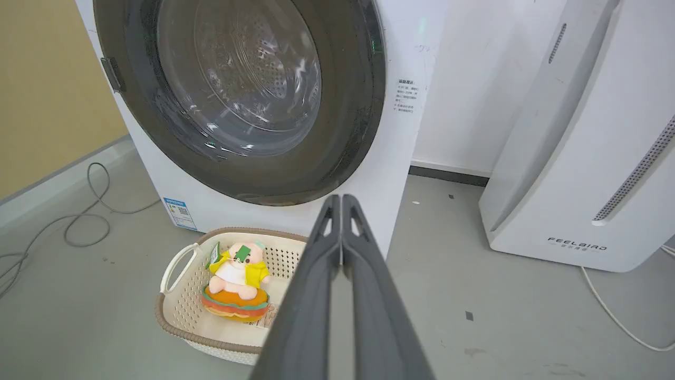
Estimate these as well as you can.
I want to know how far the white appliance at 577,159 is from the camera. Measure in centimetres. 51.1 cm
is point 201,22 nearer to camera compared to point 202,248 Yes
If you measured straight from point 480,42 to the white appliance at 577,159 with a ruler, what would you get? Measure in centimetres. 41.9 cm
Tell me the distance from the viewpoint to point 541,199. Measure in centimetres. 58.9 cm
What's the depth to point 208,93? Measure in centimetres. 50.1 cm
